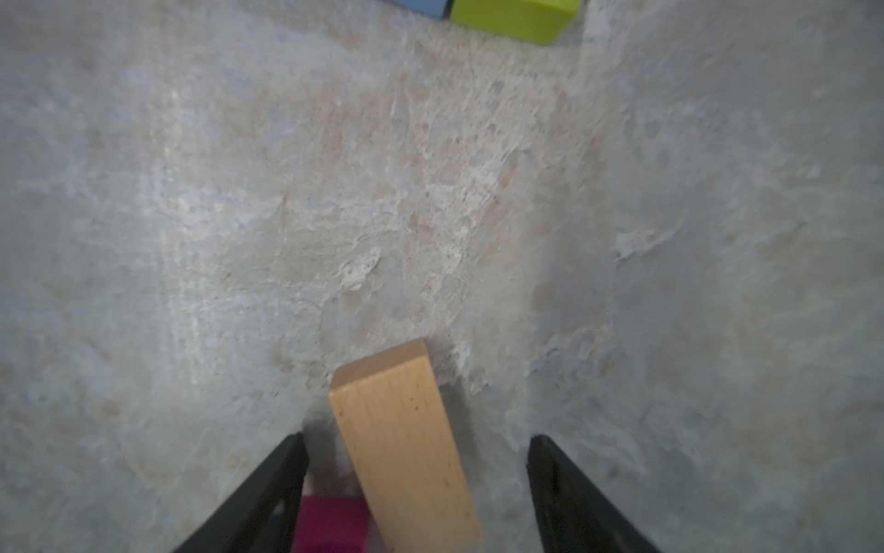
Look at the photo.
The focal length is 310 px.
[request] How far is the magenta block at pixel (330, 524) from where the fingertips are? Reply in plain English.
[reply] I estimate 3.5 centimetres.
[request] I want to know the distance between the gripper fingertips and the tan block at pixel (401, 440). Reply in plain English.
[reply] I estimate 1.0 centimetres.
